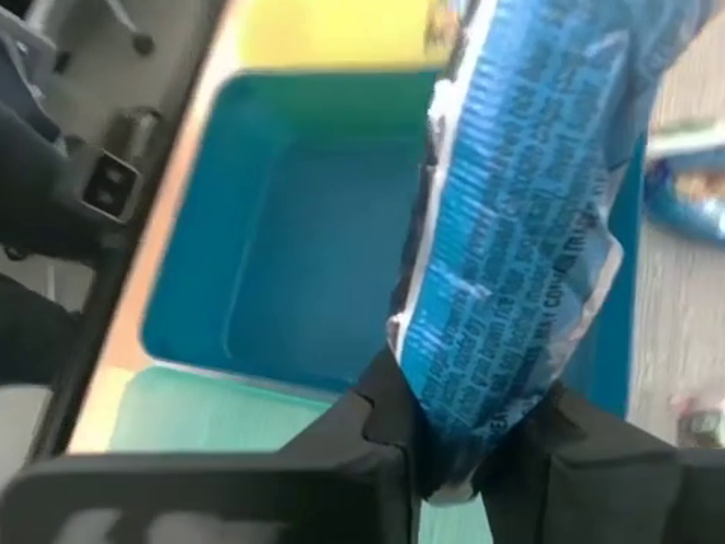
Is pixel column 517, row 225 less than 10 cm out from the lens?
yes
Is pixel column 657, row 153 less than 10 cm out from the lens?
no
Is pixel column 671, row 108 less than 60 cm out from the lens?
yes
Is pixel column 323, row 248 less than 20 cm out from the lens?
no
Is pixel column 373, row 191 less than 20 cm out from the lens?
no
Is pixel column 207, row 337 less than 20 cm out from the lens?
no
